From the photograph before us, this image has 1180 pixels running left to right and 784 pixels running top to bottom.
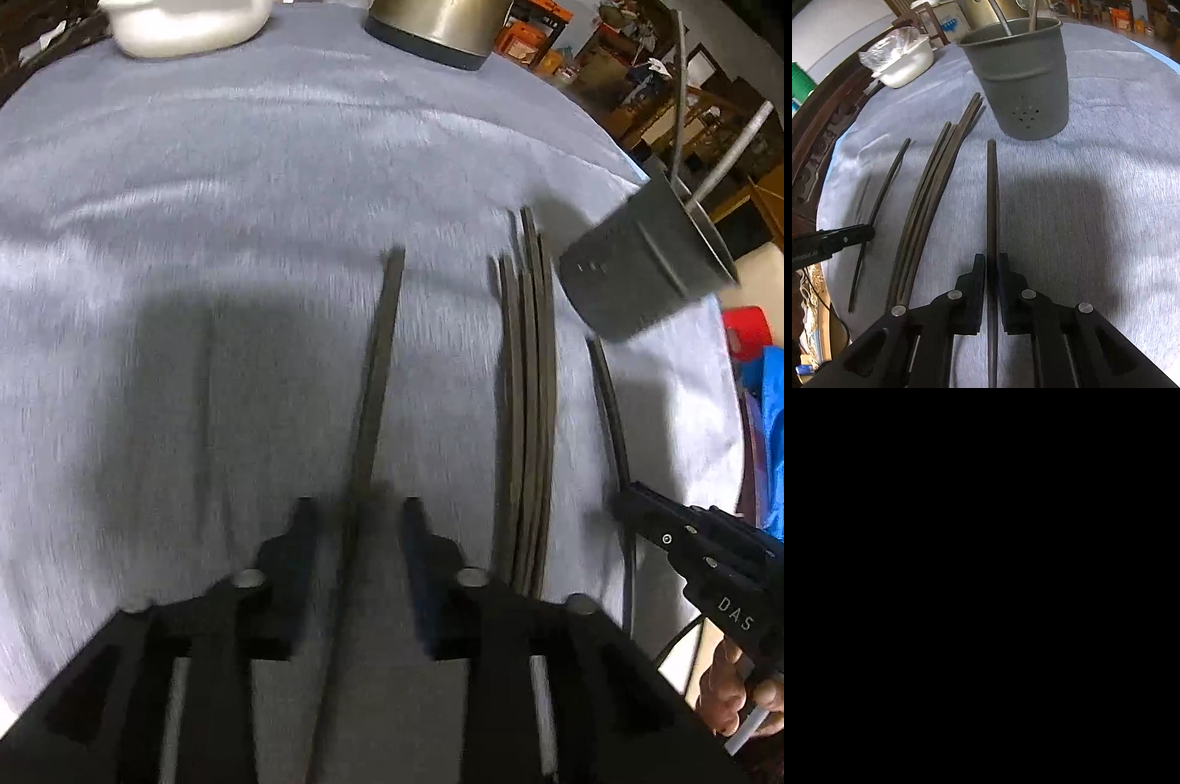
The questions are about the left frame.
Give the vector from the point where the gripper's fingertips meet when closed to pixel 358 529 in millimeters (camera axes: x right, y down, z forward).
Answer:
(1, 11, 7)

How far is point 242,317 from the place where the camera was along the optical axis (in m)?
0.143

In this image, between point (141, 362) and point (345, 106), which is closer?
point (141, 362)

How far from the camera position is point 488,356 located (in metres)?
0.179

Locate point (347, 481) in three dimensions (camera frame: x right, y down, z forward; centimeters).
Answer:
(-1.7, 3.4, 13.9)

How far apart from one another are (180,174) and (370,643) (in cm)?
24.7

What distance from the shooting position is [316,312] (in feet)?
0.506

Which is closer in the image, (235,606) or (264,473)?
(235,606)

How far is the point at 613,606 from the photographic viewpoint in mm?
167

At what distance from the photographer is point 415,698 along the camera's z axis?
120 mm

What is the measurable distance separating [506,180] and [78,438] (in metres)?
0.307

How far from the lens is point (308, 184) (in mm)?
176

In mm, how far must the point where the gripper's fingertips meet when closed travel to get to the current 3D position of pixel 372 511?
14

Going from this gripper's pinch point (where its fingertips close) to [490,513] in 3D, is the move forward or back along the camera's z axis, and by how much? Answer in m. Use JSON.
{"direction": "forward", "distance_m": 0.028}

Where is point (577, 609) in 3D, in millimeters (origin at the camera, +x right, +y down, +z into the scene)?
(42, 47, 64)

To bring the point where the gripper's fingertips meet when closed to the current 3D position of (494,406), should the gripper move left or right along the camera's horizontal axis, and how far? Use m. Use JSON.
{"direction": "right", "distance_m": 0.062}

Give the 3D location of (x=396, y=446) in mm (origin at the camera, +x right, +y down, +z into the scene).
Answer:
(2, 22, 150)

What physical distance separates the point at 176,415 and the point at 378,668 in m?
0.130

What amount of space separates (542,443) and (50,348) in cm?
23.1

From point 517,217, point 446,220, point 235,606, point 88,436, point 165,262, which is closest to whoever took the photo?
point 235,606

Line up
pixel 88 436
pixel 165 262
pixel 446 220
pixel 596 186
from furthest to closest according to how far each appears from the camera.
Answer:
pixel 596 186, pixel 446 220, pixel 165 262, pixel 88 436

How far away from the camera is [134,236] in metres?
0.134

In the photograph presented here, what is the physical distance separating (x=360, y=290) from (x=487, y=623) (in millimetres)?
142

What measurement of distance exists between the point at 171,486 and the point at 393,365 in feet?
0.338

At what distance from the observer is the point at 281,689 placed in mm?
105

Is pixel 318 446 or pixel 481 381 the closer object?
pixel 318 446

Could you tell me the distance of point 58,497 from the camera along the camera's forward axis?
9.6 cm
